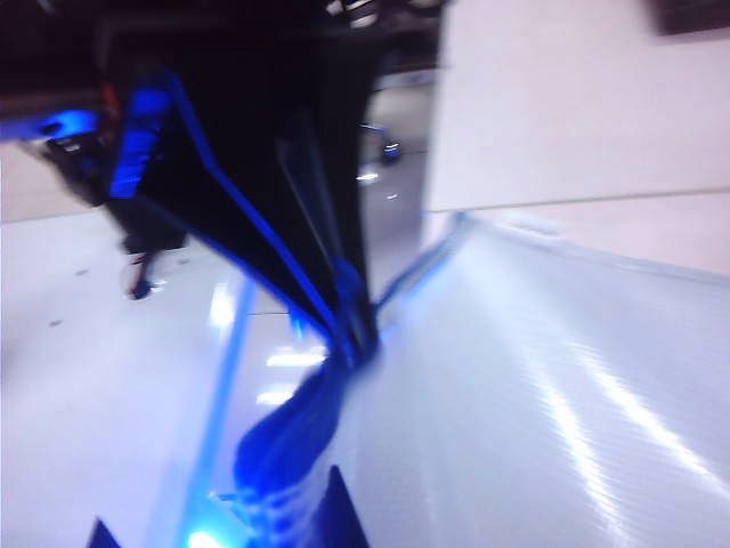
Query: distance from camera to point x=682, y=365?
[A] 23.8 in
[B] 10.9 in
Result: B
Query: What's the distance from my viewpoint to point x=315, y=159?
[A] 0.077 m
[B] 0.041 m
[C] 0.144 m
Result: C
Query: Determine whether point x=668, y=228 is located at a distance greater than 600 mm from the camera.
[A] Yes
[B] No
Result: B
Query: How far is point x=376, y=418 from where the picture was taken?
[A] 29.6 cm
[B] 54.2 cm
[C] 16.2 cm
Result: A
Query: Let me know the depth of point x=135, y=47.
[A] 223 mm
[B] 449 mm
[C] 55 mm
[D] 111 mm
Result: D
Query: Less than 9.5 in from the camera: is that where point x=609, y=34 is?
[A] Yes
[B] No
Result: B
